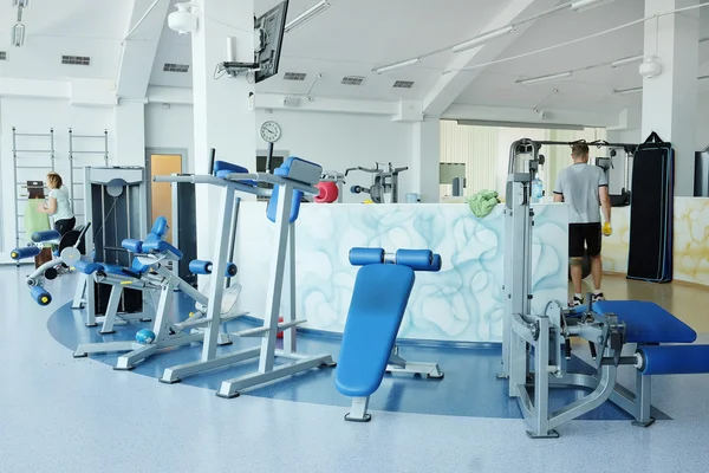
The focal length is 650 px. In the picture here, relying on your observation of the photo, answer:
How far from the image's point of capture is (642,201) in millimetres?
7996

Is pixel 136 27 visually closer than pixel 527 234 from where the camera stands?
No

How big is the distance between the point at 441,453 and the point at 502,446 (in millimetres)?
298

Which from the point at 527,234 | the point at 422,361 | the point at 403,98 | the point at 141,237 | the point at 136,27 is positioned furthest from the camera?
the point at 403,98

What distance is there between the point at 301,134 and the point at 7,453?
34.0 feet

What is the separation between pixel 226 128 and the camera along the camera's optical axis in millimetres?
6207

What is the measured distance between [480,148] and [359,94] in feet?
14.4

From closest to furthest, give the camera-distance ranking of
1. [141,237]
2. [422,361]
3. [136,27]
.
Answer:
[422,361]
[141,237]
[136,27]

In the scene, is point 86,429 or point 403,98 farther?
point 403,98

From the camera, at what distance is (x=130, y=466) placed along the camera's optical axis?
106 inches

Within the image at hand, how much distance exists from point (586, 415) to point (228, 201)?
2382 millimetres

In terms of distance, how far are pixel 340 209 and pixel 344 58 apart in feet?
23.6

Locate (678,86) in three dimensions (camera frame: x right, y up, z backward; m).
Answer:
(4.15, 1.91, -8.27)

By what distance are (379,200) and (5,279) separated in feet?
17.3

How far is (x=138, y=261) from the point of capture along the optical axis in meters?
4.70

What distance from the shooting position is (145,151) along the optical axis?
11500 millimetres

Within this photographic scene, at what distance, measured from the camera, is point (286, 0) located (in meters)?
5.95

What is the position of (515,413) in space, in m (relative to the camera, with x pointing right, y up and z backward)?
(0.83, -0.91, -3.35)

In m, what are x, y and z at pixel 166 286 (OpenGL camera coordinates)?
(-1.32, -0.35, -4.52)

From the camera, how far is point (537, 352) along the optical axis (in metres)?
3.06

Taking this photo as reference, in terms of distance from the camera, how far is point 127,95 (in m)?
11.0

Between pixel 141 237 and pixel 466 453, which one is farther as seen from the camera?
pixel 141 237

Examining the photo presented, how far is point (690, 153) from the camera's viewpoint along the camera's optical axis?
842 cm
